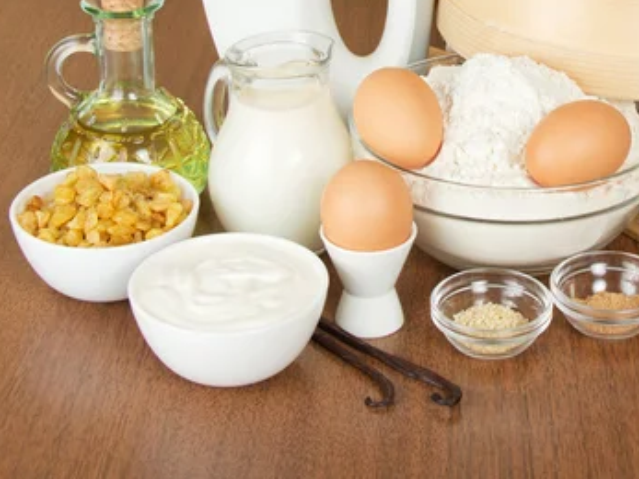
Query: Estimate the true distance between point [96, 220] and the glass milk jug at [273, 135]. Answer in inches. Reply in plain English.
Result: ~4.0 inches
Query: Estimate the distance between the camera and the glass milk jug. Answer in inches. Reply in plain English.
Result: About 44.5 inches.
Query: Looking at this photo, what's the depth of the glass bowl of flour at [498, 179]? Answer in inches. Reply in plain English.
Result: Roughly 43.5 inches from the viewpoint.
